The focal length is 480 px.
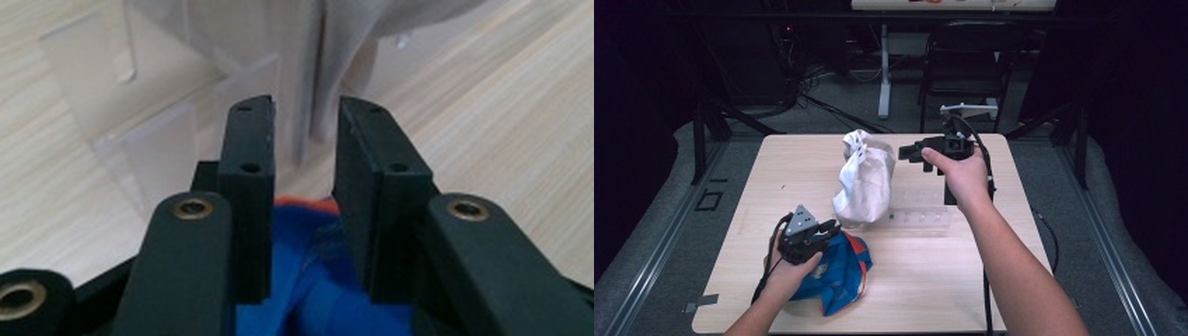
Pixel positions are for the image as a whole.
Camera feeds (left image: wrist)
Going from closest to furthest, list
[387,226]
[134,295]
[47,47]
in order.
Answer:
[134,295] → [387,226] → [47,47]

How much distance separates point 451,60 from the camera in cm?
27.6

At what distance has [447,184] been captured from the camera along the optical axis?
0.744 feet

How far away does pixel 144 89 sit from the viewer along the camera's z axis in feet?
0.734

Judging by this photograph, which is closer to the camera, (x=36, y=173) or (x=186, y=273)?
(x=186, y=273)

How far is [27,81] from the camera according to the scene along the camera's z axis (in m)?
0.250

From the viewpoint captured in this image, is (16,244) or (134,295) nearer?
(134,295)

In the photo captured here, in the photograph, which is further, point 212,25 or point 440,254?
point 212,25

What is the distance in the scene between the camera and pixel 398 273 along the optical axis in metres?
0.086

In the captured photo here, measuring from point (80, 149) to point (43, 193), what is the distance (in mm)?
28

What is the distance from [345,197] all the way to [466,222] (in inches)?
1.24

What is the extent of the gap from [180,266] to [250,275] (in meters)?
0.025

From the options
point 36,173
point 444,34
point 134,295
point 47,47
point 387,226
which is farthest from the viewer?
point 444,34

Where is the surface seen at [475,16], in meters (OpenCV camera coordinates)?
(0.110, -0.093, 0.295)

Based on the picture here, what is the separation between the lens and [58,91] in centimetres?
24.7

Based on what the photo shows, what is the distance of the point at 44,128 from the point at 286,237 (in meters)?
0.148

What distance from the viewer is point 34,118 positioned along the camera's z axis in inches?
9.27

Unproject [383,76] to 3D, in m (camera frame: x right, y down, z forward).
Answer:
(0.046, -0.049, 0.256)

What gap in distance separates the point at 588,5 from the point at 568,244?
7.28 inches

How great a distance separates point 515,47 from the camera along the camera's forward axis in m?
0.285

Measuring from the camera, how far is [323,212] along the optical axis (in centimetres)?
15.4

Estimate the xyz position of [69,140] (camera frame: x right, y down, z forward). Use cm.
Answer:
(-11.2, -1.4, 22.9)

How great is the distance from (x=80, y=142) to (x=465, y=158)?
18.7 cm
